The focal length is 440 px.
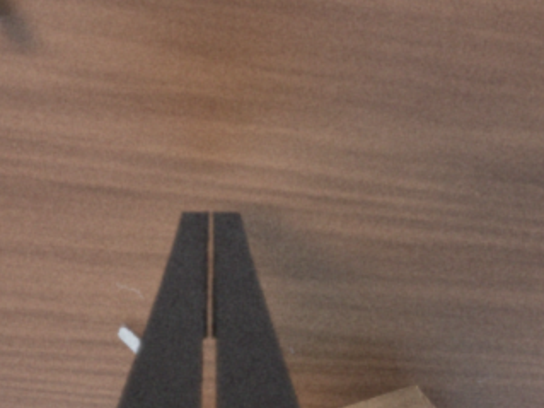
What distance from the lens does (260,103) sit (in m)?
0.10

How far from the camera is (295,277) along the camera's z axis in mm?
144

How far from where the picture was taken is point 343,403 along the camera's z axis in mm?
197

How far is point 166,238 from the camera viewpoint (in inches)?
4.99

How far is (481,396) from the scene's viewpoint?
20.1cm

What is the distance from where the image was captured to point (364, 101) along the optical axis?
105 mm

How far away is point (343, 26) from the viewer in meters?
0.09

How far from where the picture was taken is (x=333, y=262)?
0.14 m

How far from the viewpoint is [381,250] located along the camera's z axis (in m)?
0.14
